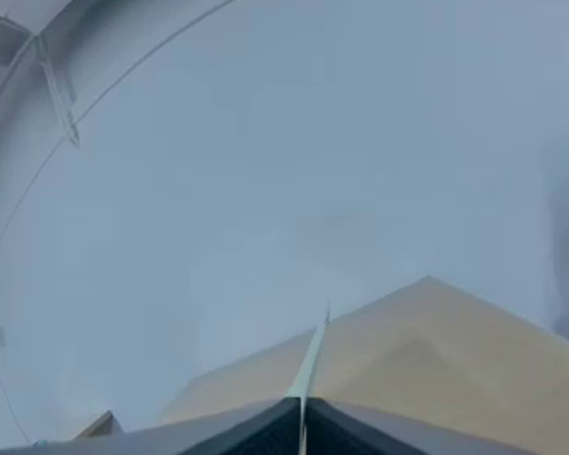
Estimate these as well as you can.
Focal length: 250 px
Looking at the surface at column 445, row 96 and the surface at column 242, row 55, the one further back is the surface at column 242, row 55.
The vector from the surface at column 300, row 58 to the surface at column 411, row 55 has a length of 0.41 m.
The z-distance from the camera to the surface at column 435, row 65 is 0.79 m.
The distance of the surface at column 435, row 65 from the surface at column 343, row 42 is about 0.36 m.
